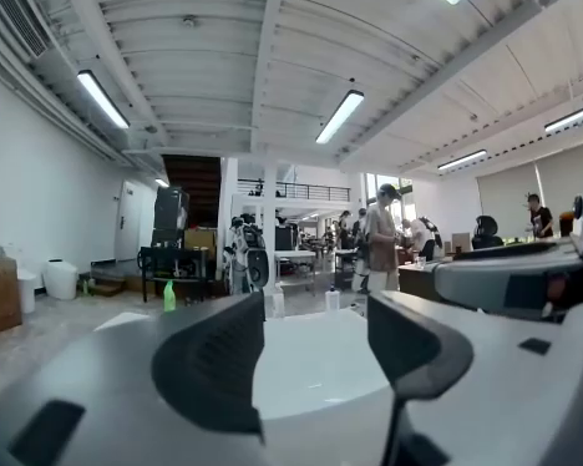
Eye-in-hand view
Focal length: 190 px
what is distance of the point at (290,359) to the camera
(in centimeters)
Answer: 75.8
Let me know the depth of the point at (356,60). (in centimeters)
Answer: 134.2
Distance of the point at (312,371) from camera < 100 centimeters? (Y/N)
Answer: Y
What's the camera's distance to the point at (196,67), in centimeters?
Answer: 149.0
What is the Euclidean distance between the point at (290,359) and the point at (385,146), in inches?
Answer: 150.2
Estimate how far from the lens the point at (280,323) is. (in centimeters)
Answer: 106.5
